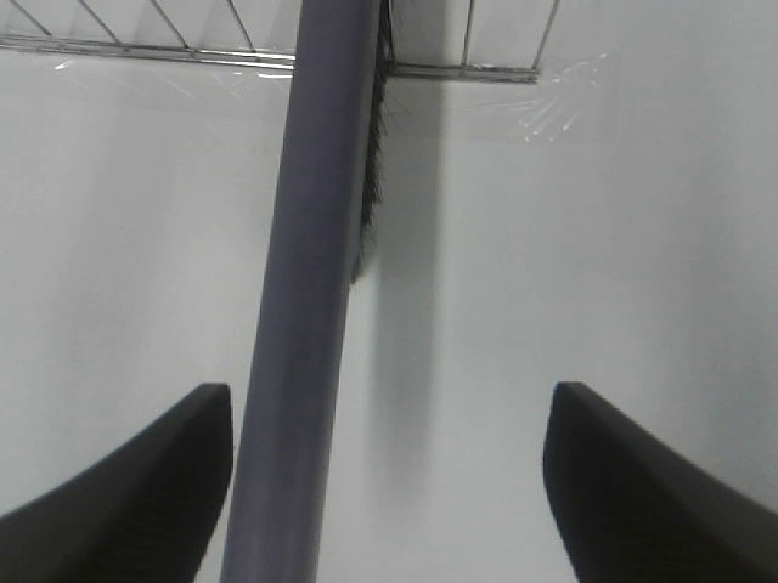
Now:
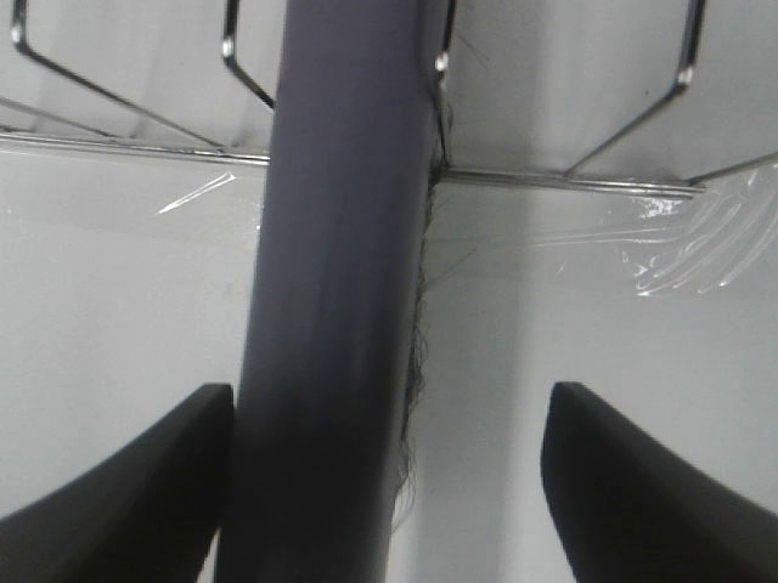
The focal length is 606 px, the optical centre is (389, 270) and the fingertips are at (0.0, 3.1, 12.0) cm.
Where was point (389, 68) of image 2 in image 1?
out of view
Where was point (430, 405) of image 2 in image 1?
[386, 219]
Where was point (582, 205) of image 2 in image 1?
[473, 88]
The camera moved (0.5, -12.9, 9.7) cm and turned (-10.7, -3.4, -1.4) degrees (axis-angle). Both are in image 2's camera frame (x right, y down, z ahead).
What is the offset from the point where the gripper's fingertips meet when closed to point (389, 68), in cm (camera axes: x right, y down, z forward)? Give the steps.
Same point in image 1: out of view, so can't triangulate
Depth ≈ 10.5 cm
Right of the camera = (x - centre x) × depth / focal length = (389 - 389) × 10.5 / 606 = 0.0 cm
Down from the camera = (y - centre y) × depth / focal length = (68 - 270) × 10.5 / 606 = -3.5 cm
From the fingertips = (right, down, depth) - fingertips = (0.0, -3.5, 10.5) - (0.0, 3.1, 12.0) = (0.0, -6.6, -1.5) cm
Would the fingertips close on that exact spot? no
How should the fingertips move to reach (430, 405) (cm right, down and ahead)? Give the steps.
Same point in image 1: (386, 219)
Lens distortion: small
Without the rotation = (386, 219) rotated by (10.7, 3.4, 1.4) degrees = (425, 102)
Shift in y = 102 - 405 = -303 px
Pixels from centre = 102 - 270 = -168 px
Depth = (focal length × move down - pixels from centre × move ahead) / shift = (606 × (-12.9) - (-168) × 9.7) / (-303) = (-7817.4 - (-1629.6)) / (-303) = -6187.8 / (-303) = 20.4 cm
Right of the camera = (x - centre x) × depth / focal length = (430 - 389) × 20.4 / 606 = 1.4 cm
Down from the camera = (y - centre y) × depth / focal length = (405 - 270) × 20.4 / 606 = 4.5 cm
From the fingertips = (right, down, depth) - fingertips = (1.4, 4.5, 20.4) - (0.0, 3.1, 12.0) = (1.4, 1.4, 8.4) cm
Would the fingertips close on that exact spot? no
